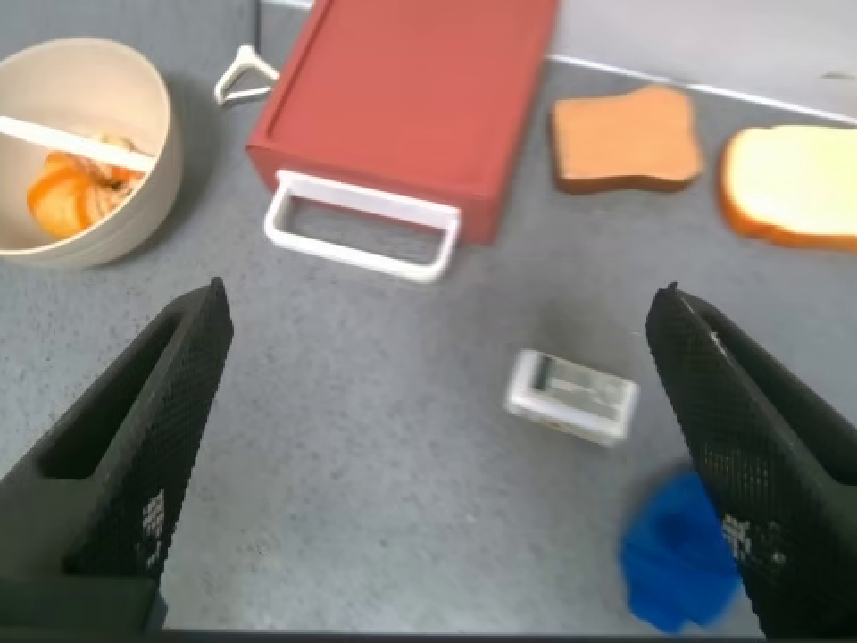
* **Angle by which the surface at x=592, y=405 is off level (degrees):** 2
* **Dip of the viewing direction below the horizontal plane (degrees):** 70
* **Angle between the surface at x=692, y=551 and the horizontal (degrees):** 11
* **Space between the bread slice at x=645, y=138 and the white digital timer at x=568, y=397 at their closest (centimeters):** 14.6
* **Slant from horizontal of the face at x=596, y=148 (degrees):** 0
